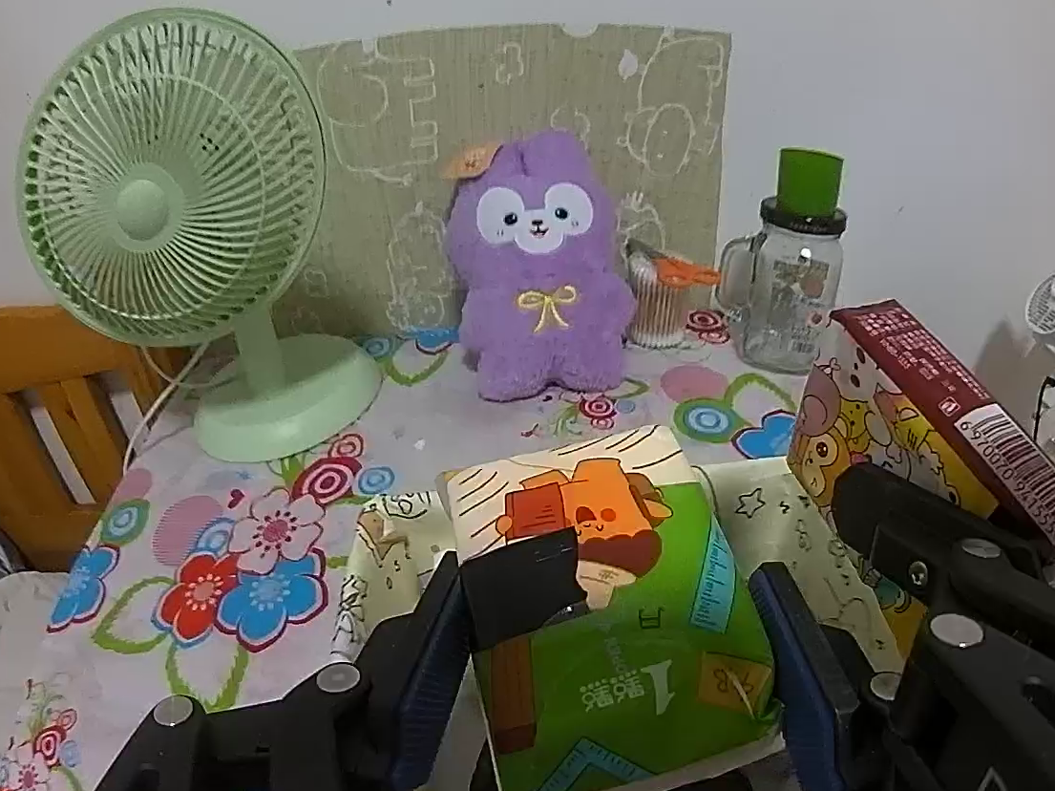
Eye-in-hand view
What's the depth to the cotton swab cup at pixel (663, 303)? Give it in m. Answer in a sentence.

From the viewpoint of this photo, the cotton swab cup at pixel (663, 303) is 0.506 m away.

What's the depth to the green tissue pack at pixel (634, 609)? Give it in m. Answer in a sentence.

From the viewpoint of this photo, the green tissue pack at pixel (634, 609) is 0.098 m away.

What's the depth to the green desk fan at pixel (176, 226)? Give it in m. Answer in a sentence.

From the viewpoint of this photo, the green desk fan at pixel (176, 226) is 0.249 m away.

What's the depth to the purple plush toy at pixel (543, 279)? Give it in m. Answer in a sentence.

From the viewpoint of this photo, the purple plush toy at pixel (543, 279) is 0.429 m away.

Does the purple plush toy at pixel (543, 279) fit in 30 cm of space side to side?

Yep.

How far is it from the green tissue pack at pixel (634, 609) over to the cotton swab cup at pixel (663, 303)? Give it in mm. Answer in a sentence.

The distance from the green tissue pack at pixel (634, 609) to the cotton swab cup at pixel (663, 303) is 430 mm.

